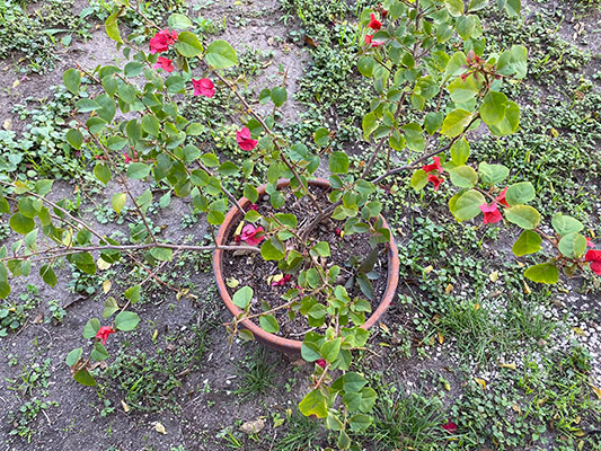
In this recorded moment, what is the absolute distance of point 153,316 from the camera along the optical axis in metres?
2.49

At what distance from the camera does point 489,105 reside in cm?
111

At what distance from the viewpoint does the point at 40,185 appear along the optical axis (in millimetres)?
1504

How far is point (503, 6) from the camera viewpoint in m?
1.44

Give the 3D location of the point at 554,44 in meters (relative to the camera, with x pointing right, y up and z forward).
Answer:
(1.88, 1.34, 3.58)

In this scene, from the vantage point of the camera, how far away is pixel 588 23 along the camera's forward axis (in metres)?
3.78

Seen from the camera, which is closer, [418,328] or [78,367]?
[78,367]

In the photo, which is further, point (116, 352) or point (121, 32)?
point (121, 32)

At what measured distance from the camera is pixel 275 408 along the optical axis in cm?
226

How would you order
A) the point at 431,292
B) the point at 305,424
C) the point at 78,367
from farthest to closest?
the point at 431,292
the point at 305,424
the point at 78,367

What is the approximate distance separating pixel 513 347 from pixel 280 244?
5.06 feet

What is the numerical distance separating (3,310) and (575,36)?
424 cm

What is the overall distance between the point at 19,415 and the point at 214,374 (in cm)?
88

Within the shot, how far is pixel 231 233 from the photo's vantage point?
8.02ft

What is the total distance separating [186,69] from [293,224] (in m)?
0.60

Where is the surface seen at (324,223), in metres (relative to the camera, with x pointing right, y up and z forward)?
(0.12, 0.01, 2.50)

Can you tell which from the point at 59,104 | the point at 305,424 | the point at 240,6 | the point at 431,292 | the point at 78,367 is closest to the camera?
the point at 78,367

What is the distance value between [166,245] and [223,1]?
8.46 ft

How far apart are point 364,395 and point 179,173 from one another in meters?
0.94

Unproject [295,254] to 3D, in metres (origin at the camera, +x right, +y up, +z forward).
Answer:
(-0.02, -0.10, 1.67)

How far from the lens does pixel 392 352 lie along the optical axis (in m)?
2.41

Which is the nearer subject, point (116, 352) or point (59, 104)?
point (116, 352)

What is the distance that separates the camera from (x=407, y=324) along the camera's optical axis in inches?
98.6
